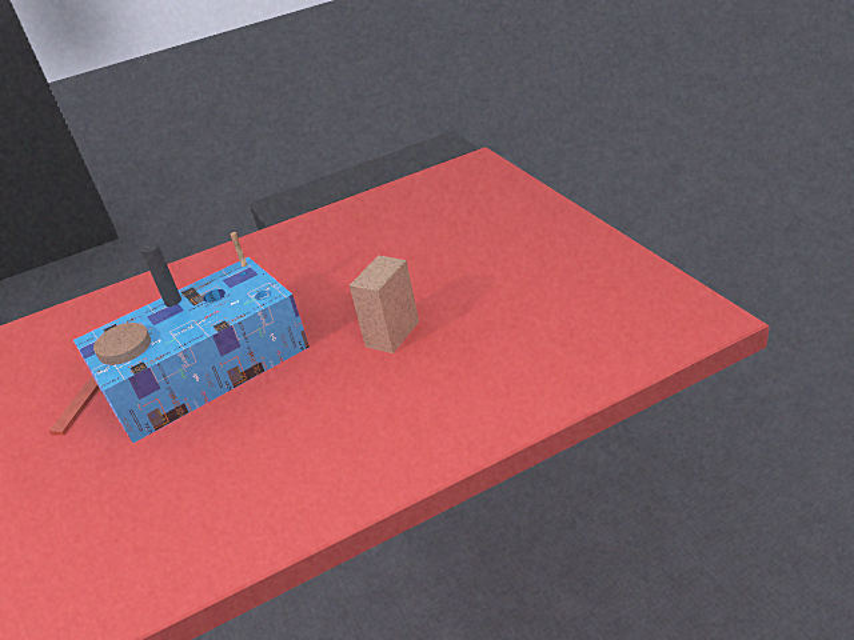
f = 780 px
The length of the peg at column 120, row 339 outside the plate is 0.4 inches.
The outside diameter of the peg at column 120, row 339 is 2.0 inches.
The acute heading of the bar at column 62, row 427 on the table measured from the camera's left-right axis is 79°.
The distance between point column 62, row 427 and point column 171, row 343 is 5.8 inches.
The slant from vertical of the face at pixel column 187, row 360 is 0°.
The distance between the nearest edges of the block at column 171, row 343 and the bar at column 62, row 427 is 0.2 inches.
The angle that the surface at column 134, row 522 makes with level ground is 0°.
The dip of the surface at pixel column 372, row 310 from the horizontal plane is 90°.
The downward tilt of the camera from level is 36°.
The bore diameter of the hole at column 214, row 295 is 0.9 inches.
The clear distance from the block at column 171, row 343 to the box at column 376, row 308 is 2.5 inches.
